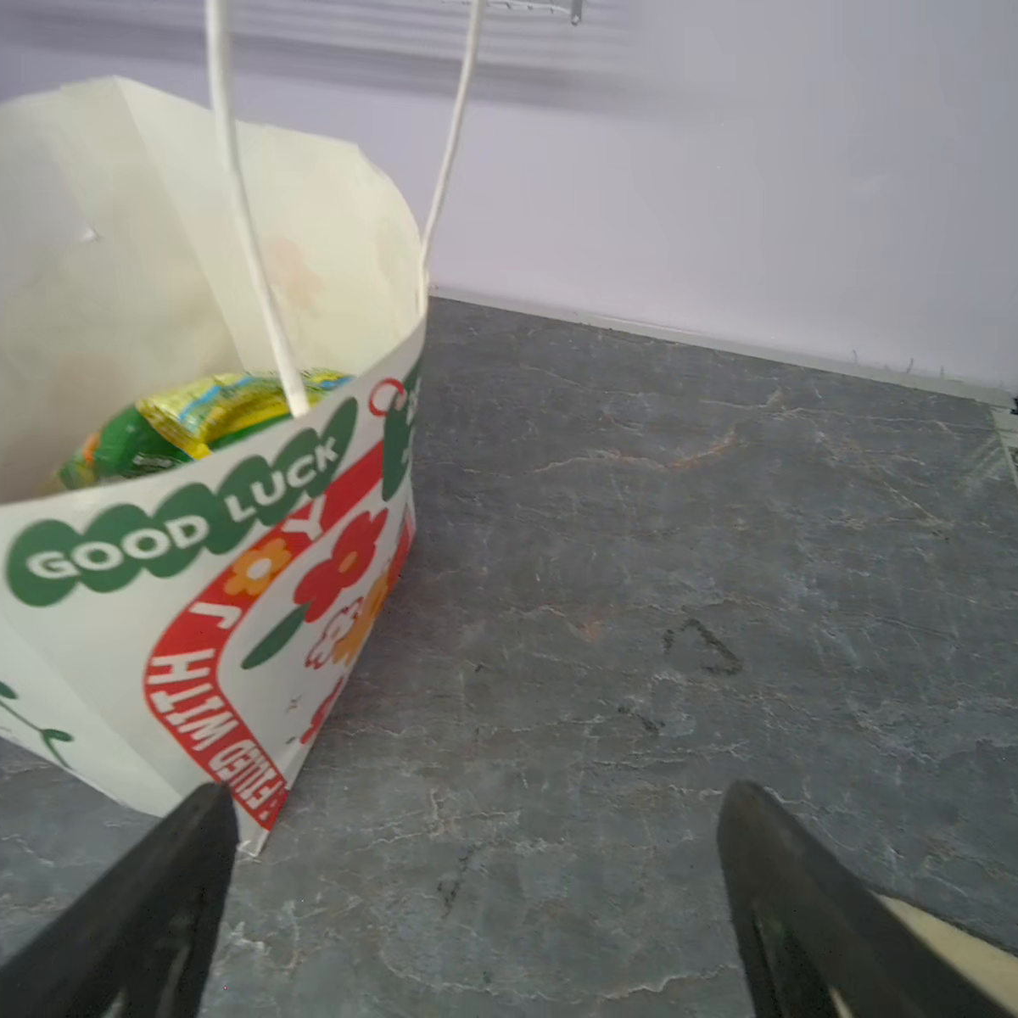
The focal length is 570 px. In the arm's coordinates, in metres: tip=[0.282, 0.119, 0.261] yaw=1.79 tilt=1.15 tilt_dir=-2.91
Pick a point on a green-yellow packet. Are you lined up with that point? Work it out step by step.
Green-yellow packet: at (216, 416)
Going straight down, the gripper lands at: (477, 933)
Offset right in the image ≈ -0.092 m
Offset up in the image ≈ 0.131 m
Image right, in the arm's axes = (cos(yaw), sin(yaw)) = (cos(1.79), sin(1.79)) = (-0.217, 0.976)
Image up, in the arm's axes = (-sin(yaw), cos(yaw)) = (-0.976, -0.217)
Move = offset right × image right + offset up × image up = -0.092 × (-0.217, 0.976) + 0.131 × (-0.976, -0.217) = (-0.108, -0.118) m
Target = tip + move = (0.282, 0.119) + (-0.108, -0.118) = (0.174, 0.001) m
Length of the move = √((-0.108)² + (-0.118)²) = 0.160 m
Lined up (within 0.02 m)? 0.160 ≥ 0.02, so no
